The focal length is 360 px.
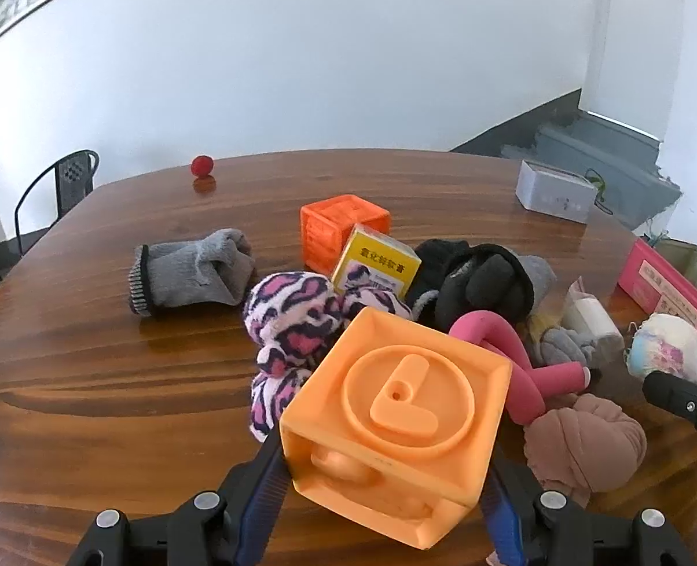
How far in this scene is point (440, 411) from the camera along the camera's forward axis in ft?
0.29

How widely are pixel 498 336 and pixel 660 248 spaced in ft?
1.08

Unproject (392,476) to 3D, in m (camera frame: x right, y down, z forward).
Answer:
(0.010, 0.046, 0.075)

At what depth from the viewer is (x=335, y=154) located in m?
0.65

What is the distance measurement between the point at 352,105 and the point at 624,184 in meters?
1.32

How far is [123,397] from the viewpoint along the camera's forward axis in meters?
0.18

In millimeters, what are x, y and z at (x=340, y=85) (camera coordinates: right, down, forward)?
(-59, -1009, 1617)

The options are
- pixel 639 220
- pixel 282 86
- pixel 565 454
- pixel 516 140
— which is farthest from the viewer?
pixel 516 140

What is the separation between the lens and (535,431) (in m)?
0.12

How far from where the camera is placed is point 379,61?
1546mm

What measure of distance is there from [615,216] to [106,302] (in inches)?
59.56

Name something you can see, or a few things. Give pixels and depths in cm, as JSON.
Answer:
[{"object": "orange cube", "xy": [397, 423], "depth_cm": 8.3}]

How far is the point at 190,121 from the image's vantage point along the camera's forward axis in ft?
5.40

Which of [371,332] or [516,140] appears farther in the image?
[516,140]

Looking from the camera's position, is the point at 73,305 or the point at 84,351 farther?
the point at 73,305

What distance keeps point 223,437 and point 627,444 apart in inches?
7.55

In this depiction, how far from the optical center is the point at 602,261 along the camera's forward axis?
34.8 cm

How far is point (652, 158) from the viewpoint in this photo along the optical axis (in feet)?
3.65
